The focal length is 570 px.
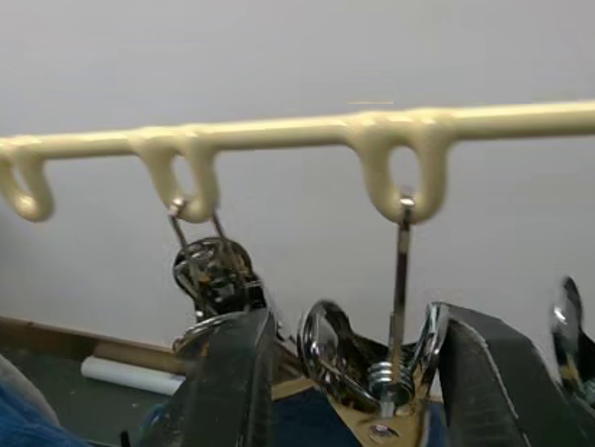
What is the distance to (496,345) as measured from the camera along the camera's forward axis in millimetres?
79

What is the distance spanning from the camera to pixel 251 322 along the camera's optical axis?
3.55 inches

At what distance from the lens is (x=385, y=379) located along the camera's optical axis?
108 mm

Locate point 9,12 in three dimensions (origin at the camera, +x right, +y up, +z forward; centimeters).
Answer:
(-41.5, 30.4, 83.4)

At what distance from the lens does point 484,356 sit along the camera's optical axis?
78mm

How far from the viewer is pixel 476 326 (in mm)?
86

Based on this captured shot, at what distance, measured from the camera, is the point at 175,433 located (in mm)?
66

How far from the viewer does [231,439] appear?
6.4 cm

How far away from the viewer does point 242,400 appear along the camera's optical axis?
0.229 feet

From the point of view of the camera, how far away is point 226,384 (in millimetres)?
72
